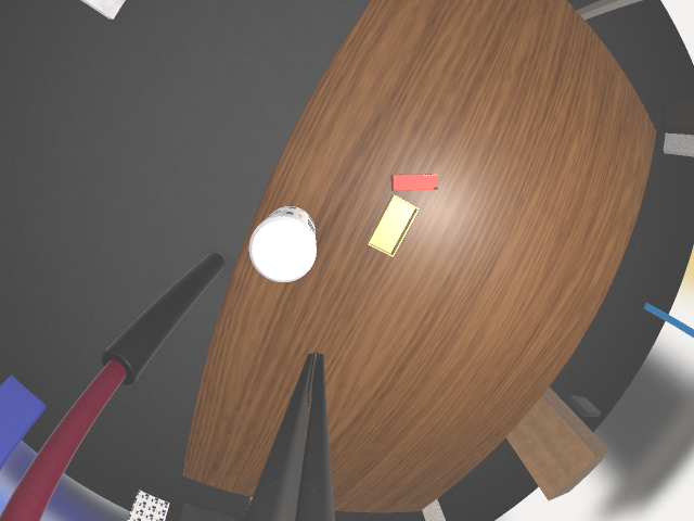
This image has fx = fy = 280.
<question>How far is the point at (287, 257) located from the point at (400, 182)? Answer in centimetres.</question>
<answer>19.8 centimetres</answer>
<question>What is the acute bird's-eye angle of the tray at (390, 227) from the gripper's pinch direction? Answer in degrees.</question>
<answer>64°</answer>
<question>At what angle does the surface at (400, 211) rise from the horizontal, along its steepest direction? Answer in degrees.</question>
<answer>0°</answer>
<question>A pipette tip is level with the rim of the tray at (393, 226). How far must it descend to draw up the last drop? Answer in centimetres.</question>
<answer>1.2 centimetres</answer>
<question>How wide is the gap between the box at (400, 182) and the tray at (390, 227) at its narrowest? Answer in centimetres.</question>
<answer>0.5 centimetres</answer>
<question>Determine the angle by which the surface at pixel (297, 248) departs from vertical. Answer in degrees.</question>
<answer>90°</answer>
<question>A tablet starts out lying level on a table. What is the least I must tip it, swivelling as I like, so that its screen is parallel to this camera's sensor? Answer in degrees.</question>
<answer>18°</answer>
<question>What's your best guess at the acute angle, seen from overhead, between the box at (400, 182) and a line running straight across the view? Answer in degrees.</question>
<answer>4°</answer>
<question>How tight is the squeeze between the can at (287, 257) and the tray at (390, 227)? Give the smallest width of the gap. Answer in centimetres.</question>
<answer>7.7 centimetres</answer>
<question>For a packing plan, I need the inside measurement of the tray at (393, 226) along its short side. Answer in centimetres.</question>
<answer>4.0 centimetres</answer>
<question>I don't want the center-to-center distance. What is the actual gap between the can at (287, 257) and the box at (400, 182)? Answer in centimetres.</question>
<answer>12.2 centimetres</answer>
